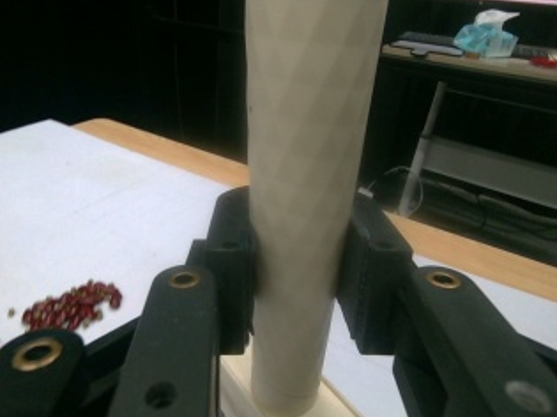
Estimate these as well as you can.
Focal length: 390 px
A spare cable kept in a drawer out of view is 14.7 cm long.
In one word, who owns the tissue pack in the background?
Unknown
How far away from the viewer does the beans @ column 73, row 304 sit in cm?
30
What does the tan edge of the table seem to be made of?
Wood or wood laminate
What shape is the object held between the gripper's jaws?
It is a tall cylinder.
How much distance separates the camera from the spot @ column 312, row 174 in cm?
7
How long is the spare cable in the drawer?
The spare cable is 14.7 cm long.
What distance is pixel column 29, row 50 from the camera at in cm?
104
